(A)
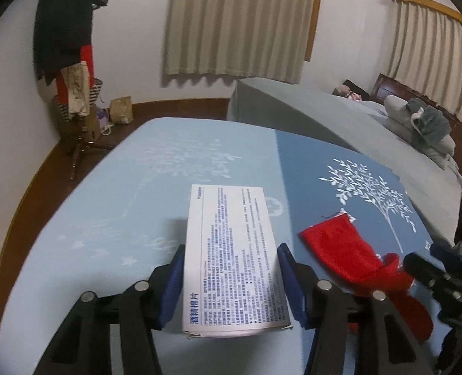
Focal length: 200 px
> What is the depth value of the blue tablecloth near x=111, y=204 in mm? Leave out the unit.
189
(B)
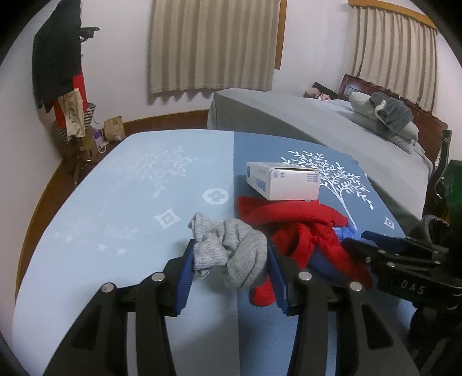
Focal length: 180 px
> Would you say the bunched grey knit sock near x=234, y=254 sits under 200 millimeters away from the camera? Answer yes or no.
Yes
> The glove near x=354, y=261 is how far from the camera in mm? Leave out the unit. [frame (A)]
154
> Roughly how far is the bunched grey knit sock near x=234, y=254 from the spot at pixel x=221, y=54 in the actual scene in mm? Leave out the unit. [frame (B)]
2143
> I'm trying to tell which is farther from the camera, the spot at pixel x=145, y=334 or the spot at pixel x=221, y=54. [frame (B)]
spot at pixel x=221, y=54
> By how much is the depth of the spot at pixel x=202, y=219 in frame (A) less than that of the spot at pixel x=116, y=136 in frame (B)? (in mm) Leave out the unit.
1373
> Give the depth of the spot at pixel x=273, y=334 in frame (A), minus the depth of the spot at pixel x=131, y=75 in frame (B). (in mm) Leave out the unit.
-1173
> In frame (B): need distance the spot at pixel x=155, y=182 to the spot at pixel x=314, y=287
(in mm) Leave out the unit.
238
